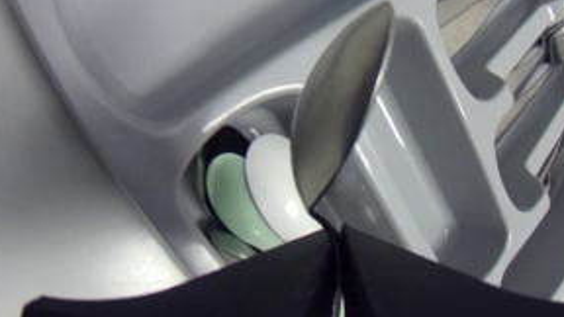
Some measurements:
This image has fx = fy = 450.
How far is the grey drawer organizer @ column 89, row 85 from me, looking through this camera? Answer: The depth of the grey drawer organizer @ column 89, row 85 is 11.9cm.
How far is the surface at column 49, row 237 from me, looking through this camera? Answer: The depth of the surface at column 49, row 237 is 14.2cm.
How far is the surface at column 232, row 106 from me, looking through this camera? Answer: The depth of the surface at column 232, row 106 is 13.3cm.
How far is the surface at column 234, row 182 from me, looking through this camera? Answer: The depth of the surface at column 234, row 182 is 15.0cm.
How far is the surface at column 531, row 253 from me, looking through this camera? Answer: The depth of the surface at column 531, row 253 is 24.6cm.
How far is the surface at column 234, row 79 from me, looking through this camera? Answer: The depth of the surface at column 234, row 79 is 13.8cm.
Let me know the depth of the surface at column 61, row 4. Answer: The camera sees the surface at column 61, row 4 at a depth of 13.7cm.
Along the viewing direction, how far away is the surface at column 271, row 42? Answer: In camera coordinates, the surface at column 271, row 42 has a depth of 17.0cm.
